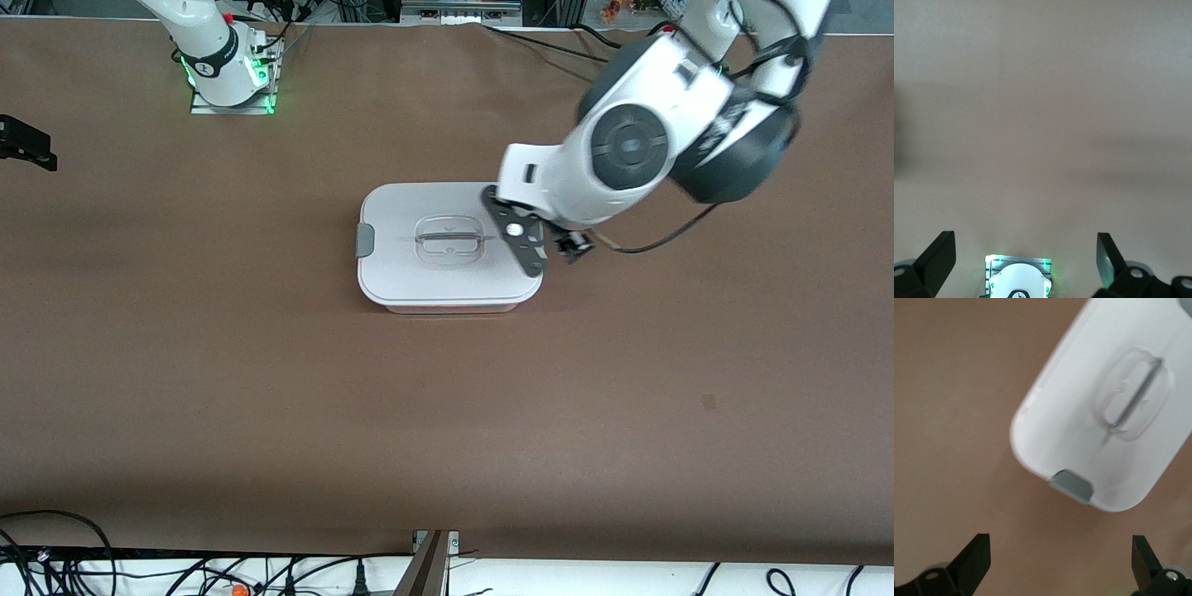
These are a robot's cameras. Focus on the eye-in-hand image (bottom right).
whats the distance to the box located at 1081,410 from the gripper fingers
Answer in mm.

197 mm

